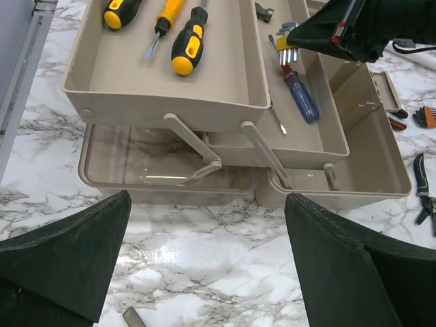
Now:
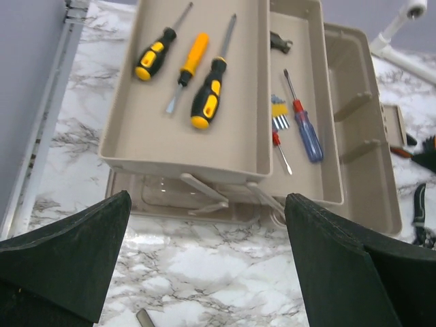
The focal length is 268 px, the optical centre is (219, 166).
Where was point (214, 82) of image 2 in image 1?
[195, 26]
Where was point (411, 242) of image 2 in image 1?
[417, 216]
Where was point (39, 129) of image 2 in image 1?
[4, 120]
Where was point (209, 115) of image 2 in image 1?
[193, 56]
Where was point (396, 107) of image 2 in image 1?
[384, 73]
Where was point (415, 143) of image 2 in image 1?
[406, 115]
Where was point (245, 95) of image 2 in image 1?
[230, 44]
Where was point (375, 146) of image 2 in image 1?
[370, 110]
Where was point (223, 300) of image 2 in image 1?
[224, 290]
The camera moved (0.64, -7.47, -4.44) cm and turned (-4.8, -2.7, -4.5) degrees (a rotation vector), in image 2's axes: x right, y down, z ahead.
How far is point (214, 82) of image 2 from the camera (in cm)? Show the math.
Same point in image 1: (195, 26)
Lens distortion: small
With the camera's turn undone = (195, 26) rotated by (4.8, 2.7, 4.5) degrees = (219, -5)
Shift in y = -5 - 82 = -87 px
Pixels from centre = -5 - 166 = -171 px
Depth = (focal length * move down - pixels from centre * move ahead) / shift = (268 * (-7.47) - (-171) * (-4.44)) / (-87) = (-2001.96 - 759.24) / (-87) = -2761.2 / (-87) = 31.7 cm
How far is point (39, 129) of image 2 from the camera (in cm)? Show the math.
Same point in image 1: (4, 120)
Lens distortion: small
With the camera's turn undone = (4, 120) rotated by (4.8, 2.7, 4.5) degrees = (25, 82)
Shift in y = 82 - 129 = -47 px
Pixels from centre = 82 - 166 = -84 px
Depth = (focal length * move down - pixels from centre * move ahead) / shift = (268 * (-7.47) - (-84) * (-4.44)) / (-47) = (-2001.96 - 372.96) / (-47) = -2374.92 / (-47) = 50.5 cm
